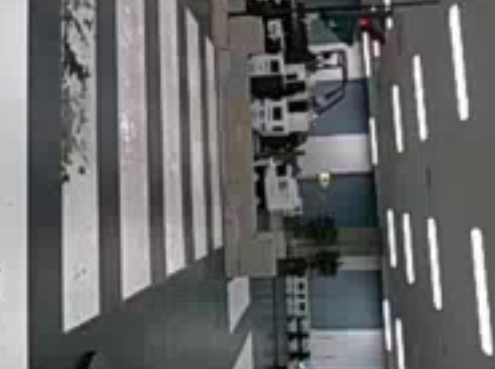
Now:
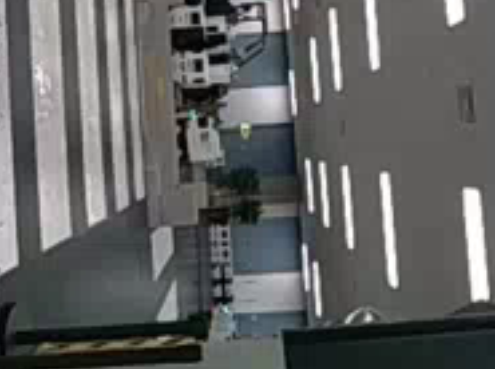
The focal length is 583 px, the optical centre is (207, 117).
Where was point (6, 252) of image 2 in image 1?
[89, 300]
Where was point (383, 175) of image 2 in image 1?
[475, 232]
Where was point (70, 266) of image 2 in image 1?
[149, 315]
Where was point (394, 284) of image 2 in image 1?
[488, 351]
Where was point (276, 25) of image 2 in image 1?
[357, 72]
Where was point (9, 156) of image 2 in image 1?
[94, 204]
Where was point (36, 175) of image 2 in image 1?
[119, 223]
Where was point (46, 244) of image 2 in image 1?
[127, 293]
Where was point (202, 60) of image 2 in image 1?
[281, 107]
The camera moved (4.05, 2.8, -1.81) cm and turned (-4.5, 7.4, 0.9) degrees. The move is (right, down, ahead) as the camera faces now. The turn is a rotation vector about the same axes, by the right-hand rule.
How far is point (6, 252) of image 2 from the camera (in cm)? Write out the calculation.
In image 1: (89, 300)
Lens distortion: small
Corrected for the turn = (89, 300) rotated by (4.5, -7.4, -0.9) degrees = (14, 259)
Shift in x = 14 - 6 = 8 px, too small to triangulate
Depth ≈ 264.8 cm
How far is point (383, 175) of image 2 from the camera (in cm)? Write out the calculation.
In image 1: (475, 232)
Lens distortion: small
Corrected for the turn = (475, 232) rotated by (4.5, -7.4, -0.9) degrees = (387, 177)
Shift in x = 387 - 383 = 4 px, too small to triangulate
Depth ≈ 651.9 cm
